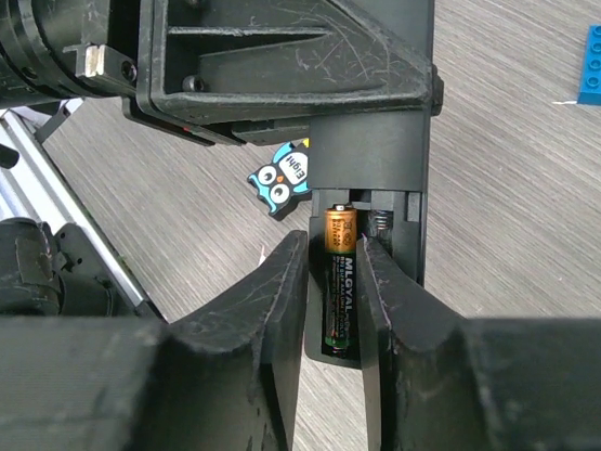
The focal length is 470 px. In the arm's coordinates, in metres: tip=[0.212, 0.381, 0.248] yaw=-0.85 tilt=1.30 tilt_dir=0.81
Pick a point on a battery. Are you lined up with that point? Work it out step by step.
Battery: at (342, 213)
Spot straight below the gripper: (330, 245)
Gap right in the picture ≈ 0.007 m
Gap up in the picture ≈ 0.005 m
Picture right, in the arm's axes = (cos(yaw), sin(yaw)) = (cos(-0.85), sin(-0.85)) = (0.660, -0.751)
Picture up, in the arm's axes = (-sin(yaw), cos(yaw)) = (0.751, 0.660)
Move = gap right × picture right + gap up × picture up = 0.007 × (0.660, -0.751) + 0.005 × (0.751, 0.660) = (0.008, -0.002) m
Target = tip + move = (0.212, 0.381) + (0.008, -0.002) = (0.220, 0.379) m
Length of the move = √(0.008² + (-0.002)²) = 0.008 m
Lined up (within 0.02 m)? 0.008 < 0.02, so yes
